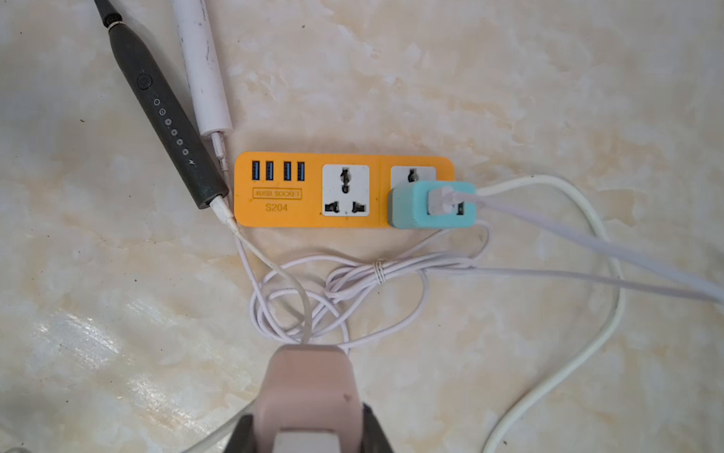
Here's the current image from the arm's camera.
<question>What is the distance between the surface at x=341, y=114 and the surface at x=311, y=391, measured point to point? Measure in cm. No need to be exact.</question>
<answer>23 centimeters</answer>
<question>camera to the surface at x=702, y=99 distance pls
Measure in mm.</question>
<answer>374 millimeters</answer>
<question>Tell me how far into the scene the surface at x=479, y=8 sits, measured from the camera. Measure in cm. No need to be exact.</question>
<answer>32 centimeters</answer>
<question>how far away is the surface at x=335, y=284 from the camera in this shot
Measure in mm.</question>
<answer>275 millimeters</answer>
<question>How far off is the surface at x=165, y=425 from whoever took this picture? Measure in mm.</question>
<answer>241 millimeters</answer>
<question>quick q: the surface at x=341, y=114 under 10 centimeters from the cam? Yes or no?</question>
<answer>No</answer>
